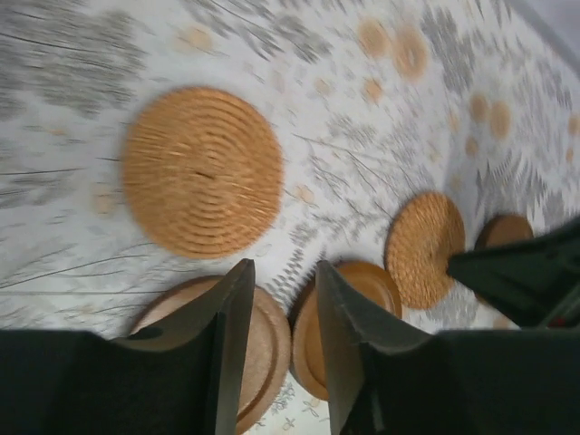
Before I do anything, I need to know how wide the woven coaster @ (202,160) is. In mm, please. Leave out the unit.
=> 96
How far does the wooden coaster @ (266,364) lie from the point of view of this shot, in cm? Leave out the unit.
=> 23.5
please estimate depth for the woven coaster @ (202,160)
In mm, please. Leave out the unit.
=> 208
